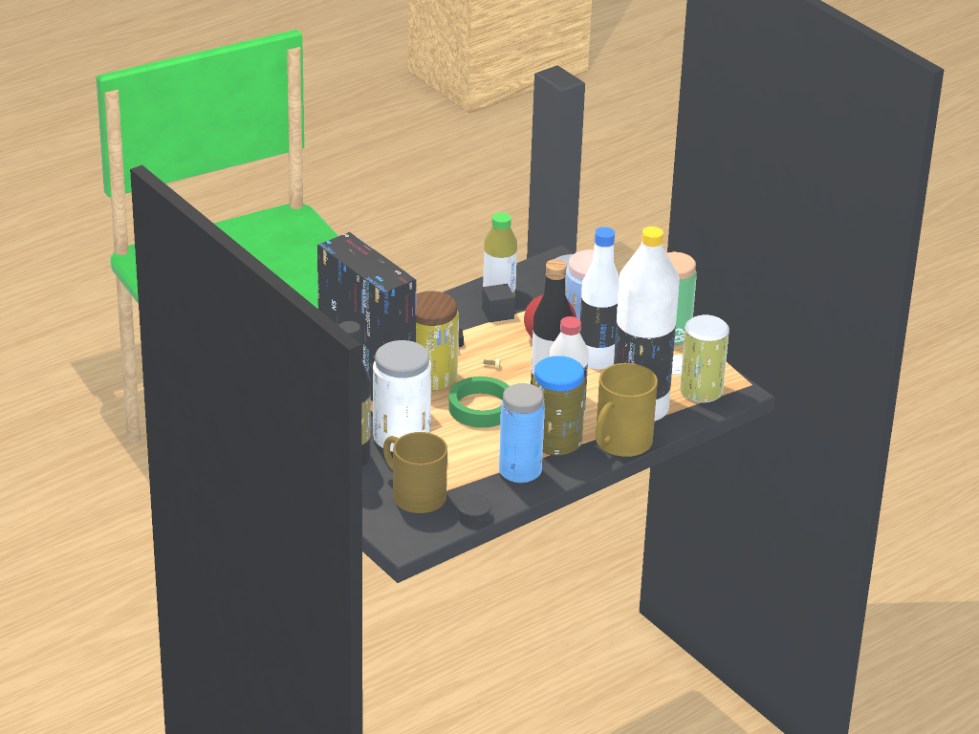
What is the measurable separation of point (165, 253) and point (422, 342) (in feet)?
1.44

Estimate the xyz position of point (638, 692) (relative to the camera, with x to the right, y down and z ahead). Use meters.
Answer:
(0.274, 0.599, 4.791)

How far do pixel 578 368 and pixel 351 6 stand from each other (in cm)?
336.3

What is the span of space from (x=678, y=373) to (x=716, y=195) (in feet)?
1.46

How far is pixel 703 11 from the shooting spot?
4196 mm

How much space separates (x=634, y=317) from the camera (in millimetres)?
3801

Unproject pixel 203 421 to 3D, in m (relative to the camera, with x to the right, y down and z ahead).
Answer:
(-0.414, 0.080, 3.763)

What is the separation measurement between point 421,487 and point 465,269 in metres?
2.28

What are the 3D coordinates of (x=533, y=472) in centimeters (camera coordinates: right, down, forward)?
(6.4, 15.3, 376.7)

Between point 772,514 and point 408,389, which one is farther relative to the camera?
point 772,514

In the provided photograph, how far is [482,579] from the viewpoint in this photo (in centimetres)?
504.1

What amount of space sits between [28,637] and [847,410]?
5.368 feet

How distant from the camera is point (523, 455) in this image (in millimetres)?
3741

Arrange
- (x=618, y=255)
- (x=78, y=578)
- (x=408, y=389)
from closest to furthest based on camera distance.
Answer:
(x=408, y=389) → (x=78, y=578) → (x=618, y=255)

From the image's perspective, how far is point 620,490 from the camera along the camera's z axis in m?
5.28

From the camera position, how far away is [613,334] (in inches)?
156.98

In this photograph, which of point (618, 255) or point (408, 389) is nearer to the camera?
point (408, 389)

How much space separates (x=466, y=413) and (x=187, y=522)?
45.6 cm

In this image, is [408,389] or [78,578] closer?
[408,389]

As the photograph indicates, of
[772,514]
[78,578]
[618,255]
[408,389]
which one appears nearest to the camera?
[408,389]

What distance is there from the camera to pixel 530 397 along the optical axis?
3.71 m

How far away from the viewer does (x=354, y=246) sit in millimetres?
3890

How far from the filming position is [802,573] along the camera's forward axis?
4498 millimetres
